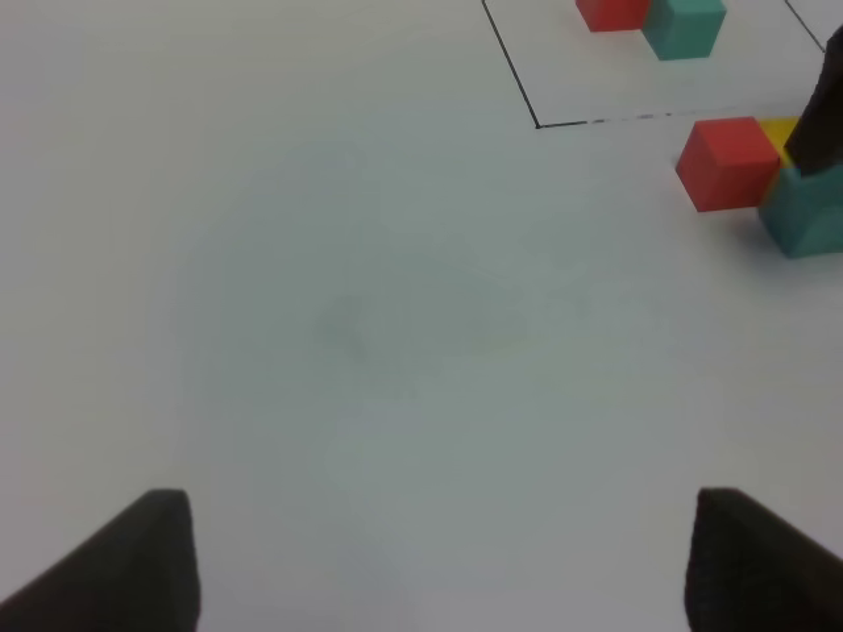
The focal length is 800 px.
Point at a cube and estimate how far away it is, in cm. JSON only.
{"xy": [680, 26], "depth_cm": 56.5}
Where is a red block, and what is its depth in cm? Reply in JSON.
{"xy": [727, 167], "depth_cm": 47.8}
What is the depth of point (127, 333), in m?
0.428
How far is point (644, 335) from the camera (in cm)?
43.8
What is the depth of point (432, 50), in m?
0.583
